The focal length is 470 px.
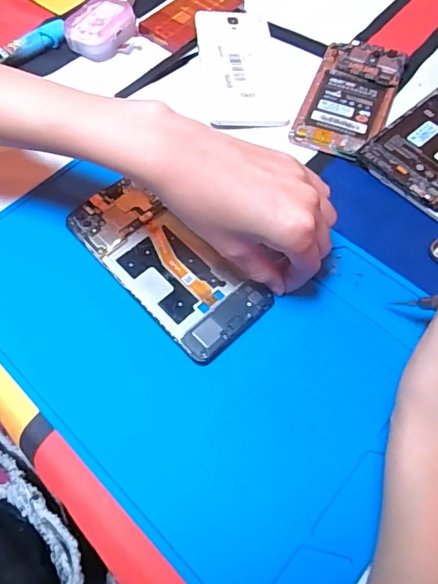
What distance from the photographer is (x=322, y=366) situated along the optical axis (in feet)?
1.014

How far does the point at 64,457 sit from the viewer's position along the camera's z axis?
10.80 inches

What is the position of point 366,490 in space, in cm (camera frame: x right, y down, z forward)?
(7.8, 10.6, 27.8)

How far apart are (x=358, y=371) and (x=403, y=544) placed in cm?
10.7

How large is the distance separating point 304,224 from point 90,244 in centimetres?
15.9

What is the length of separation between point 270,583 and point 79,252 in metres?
0.228

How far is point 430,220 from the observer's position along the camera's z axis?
36.3 centimetres

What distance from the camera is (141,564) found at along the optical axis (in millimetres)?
259

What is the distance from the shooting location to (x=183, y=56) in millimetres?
437

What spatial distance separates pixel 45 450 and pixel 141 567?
0.265ft

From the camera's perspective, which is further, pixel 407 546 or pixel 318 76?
pixel 318 76

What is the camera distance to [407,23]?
0.480 meters

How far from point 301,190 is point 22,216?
212 millimetres

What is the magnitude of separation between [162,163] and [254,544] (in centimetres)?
20.7

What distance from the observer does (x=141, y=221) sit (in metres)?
0.342

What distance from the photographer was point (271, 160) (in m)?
0.262

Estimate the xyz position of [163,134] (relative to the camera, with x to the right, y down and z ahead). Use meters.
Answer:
(-0.030, -0.085, 0.243)

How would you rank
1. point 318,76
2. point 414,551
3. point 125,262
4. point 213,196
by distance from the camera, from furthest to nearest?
point 318,76 > point 125,262 > point 213,196 > point 414,551

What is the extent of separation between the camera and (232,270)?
0.327 m

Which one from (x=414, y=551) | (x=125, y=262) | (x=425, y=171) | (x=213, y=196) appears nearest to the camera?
(x=414, y=551)

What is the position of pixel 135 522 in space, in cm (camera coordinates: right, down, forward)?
(-4.7, 12.2, 26.2)

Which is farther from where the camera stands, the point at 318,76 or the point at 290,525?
the point at 318,76

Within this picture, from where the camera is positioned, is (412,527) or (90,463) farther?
(90,463)
